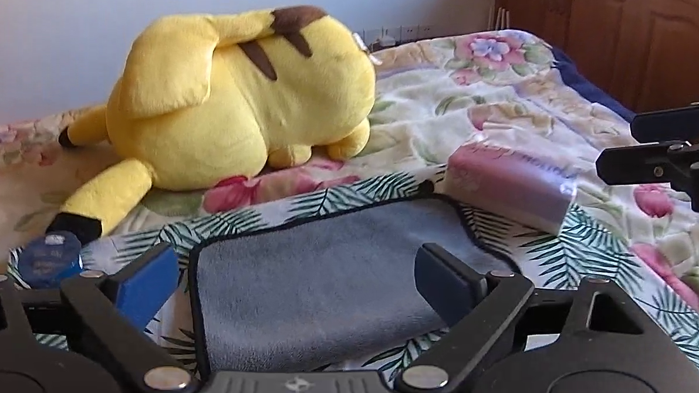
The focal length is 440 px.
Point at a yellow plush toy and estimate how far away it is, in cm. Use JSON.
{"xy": [237, 95], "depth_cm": 56.3}
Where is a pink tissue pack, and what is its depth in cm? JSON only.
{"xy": [513, 180], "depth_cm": 43.9}
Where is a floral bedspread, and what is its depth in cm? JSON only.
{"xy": [501, 95], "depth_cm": 78.4}
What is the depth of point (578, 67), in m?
1.378
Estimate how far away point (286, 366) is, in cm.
30.7
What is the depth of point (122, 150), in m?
0.533
